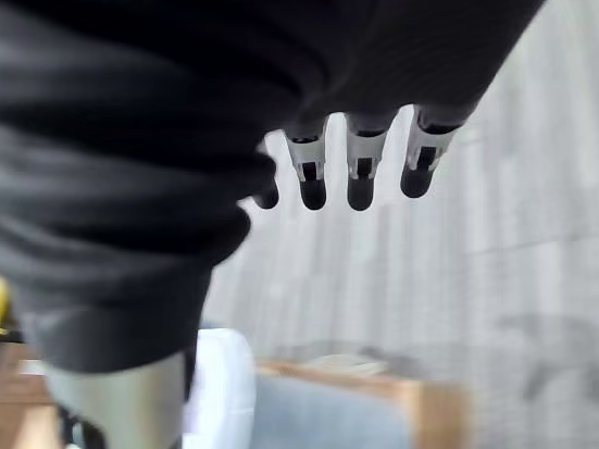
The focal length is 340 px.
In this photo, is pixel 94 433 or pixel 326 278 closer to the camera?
pixel 94 433

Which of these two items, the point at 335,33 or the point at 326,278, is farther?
the point at 326,278

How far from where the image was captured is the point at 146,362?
78 mm

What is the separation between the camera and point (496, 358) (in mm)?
635

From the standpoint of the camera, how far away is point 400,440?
39.4 centimetres

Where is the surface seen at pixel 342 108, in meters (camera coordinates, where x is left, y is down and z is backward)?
(-0.013, -0.034, -0.102)

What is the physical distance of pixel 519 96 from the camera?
0.741m

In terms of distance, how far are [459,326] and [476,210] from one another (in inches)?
9.89

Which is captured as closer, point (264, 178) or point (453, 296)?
point (264, 178)

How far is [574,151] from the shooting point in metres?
0.635

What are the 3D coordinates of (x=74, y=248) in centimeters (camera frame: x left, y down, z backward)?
(4.0, 0.4, -6.1)

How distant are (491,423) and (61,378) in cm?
74.1

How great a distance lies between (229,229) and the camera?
0.075m

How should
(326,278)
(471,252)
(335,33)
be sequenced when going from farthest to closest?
(326,278) → (471,252) → (335,33)

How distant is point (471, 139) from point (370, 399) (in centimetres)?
65.5

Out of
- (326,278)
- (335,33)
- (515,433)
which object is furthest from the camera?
(326,278)

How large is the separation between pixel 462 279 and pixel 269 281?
699 mm

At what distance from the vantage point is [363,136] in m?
0.134

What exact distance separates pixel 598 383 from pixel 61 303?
0.719 meters

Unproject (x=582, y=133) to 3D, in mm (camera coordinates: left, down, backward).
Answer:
(-513, -165, -634)

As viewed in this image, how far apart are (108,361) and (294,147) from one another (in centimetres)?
9.9

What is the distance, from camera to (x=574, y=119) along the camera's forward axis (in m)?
0.650

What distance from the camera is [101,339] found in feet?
0.236
